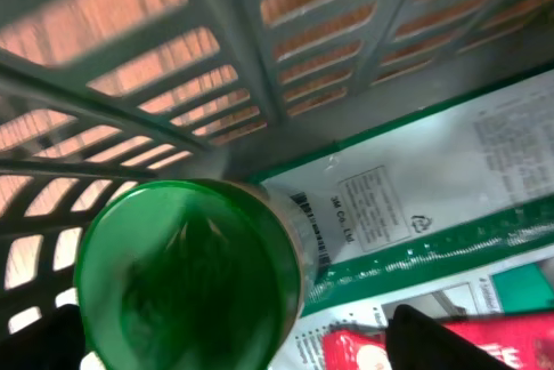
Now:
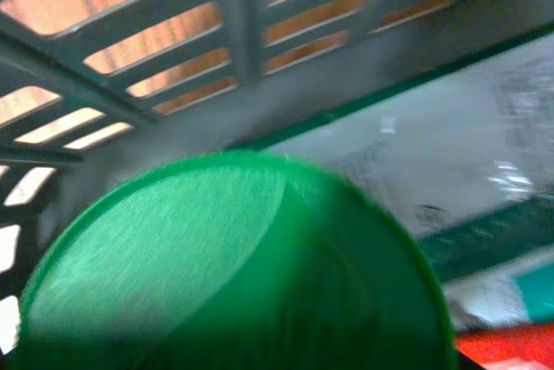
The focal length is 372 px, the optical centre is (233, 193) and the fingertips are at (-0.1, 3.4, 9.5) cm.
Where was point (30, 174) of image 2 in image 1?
[122, 185]
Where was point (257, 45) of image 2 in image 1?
[280, 102]
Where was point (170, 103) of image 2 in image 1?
[220, 137]
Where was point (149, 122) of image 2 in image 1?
[204, 150]
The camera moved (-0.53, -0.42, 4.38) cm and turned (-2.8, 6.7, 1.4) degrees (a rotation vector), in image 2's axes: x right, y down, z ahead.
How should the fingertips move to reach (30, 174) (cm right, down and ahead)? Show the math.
Same point in image 1: (122, 185)
Lens distortion: small
With the camera's turn undone = (122, 185) rotated by (2.8, -6.7, -1.4) degrees = (72, 169)
Parallax in x = 72 - 30 = 42 px
Pixels from centre = 72 - 233 = -161 px
Depth = (focal length * move right - pixels from centre * move ahead) / parallax = (372 * (-0.53) - (-161) * 4.38) / 42 = (-197.16 - (-705.18)) / 42 = 508.02 / 42 = 12.1 cm
Right of the camera = (x - centre x) * depth / focal length = (30 - 233) * 12.1 / 372 = -6.6 cm
Down from the camera = (y - centre y) * depth / focal length = (174 - 193) * 12.1 / 372 = -0.6 cm
Offset = (right, down, depth) - fingertips = (-6.6, -0.6, 12.1) - (-0.1, 3.4, 9.5) = (-6.5, -4.0, 2.6) cm
Would closing now pinch that exact spot? no
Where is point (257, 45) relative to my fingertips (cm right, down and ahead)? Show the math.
Same point in image 1: (280, 102)
Lens distortion: small
With the camera's turn undone = (280, 102) rotated by (2.8, -6.7, -1.4) degrees = (234, 83)
Parallax in y = 83 - 45 = 38 px
Pixels from centre = 83 - 193 = -110 px
Depth = (focal length * move down - pixels from centre * move ahead) / parallax = (372 * (-0.42) - (-110) * 4.38) / 38 = (-156.24 - (-481.8)) / 38 = 325.56 / 38 = 8.6 cm
Right of the camera = (x - centre x) * depth / focal length = (257 - 233) * 8.6 / 372 = 0.6 cm
Down from the camera = (y - centre y) * depth / focal length = (45 - 193) * 8.6 / 372 = -3.4 cm
Offset = (right, down, depth) - fingertips = (0.6, -3.4, 8.6) - (-0.1, 3.4, 9.5) = (0.7, -6.8, -0.9) cm
Would closing now pinch that exact spot? no
